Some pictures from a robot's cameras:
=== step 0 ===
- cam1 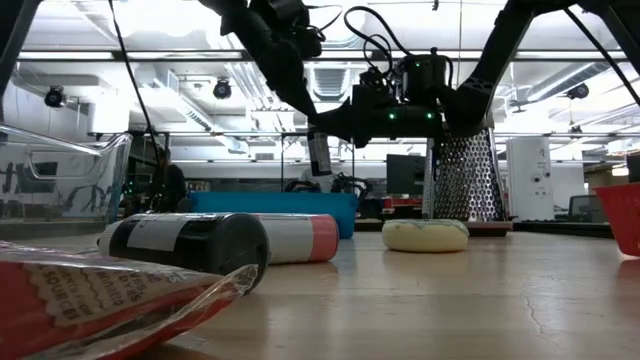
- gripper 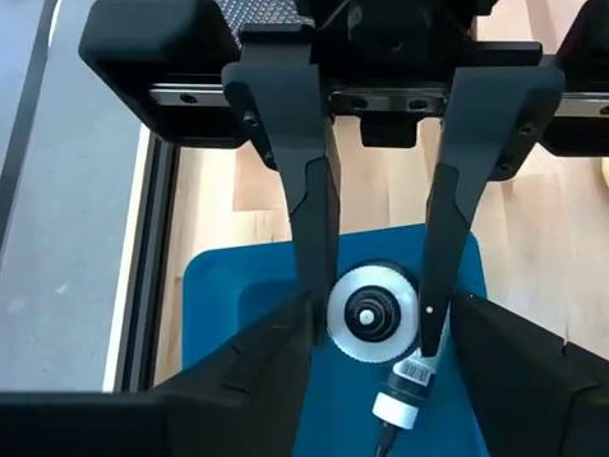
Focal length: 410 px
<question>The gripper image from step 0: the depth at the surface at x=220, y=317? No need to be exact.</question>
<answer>31 cm</answer>
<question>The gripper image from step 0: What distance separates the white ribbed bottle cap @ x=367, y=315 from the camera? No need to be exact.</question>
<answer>11 cm</answer>
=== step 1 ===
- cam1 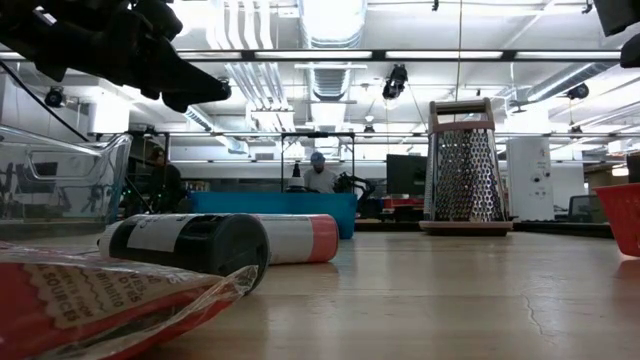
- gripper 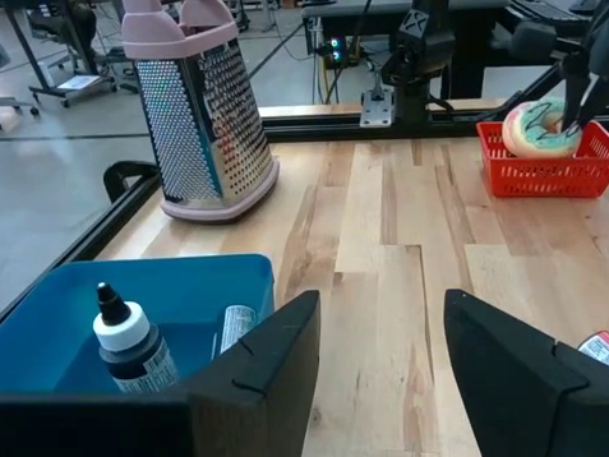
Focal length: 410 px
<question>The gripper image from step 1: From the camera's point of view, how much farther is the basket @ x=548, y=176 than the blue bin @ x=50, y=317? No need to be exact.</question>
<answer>10 cm</answer>
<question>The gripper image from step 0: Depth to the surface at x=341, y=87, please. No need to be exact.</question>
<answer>14 cm</answer>
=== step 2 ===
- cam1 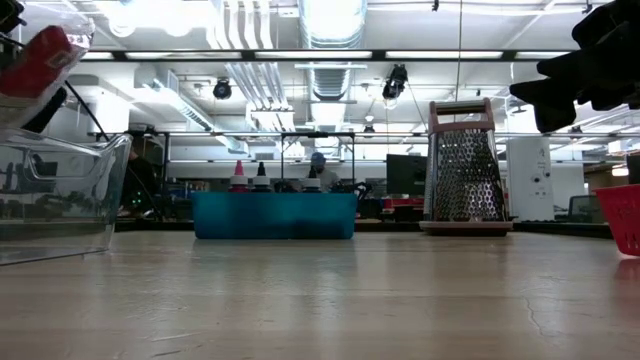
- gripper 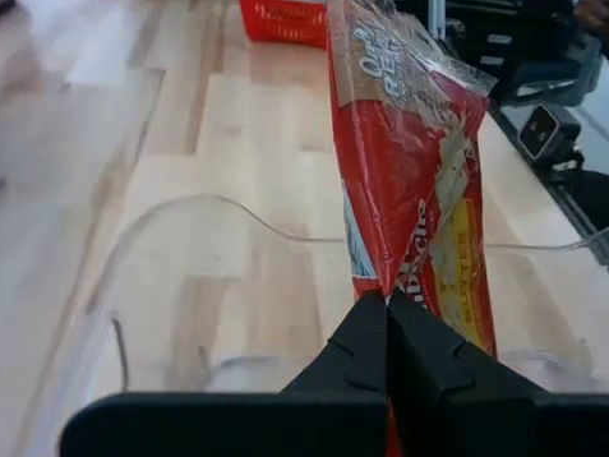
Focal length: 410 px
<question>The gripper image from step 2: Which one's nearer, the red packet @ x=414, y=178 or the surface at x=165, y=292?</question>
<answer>the red packet @ x=414, y=178</answer>
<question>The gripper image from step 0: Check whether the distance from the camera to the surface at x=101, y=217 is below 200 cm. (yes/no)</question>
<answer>yes</answer>
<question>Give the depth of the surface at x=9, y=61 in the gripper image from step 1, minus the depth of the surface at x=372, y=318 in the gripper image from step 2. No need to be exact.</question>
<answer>395 cm</answer>
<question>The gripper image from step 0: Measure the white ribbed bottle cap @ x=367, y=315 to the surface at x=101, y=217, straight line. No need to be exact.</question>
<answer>155 cm</answer>
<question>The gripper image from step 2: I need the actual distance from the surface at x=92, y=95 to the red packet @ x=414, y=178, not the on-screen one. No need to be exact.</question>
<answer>39 cm</answer>
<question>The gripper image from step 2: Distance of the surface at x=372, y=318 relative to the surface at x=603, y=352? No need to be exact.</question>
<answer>25 cm</answer>
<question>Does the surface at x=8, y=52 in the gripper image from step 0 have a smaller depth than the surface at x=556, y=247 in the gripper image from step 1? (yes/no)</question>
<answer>no</answer>
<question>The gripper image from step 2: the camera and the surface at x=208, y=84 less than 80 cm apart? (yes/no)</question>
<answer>yes</answer>
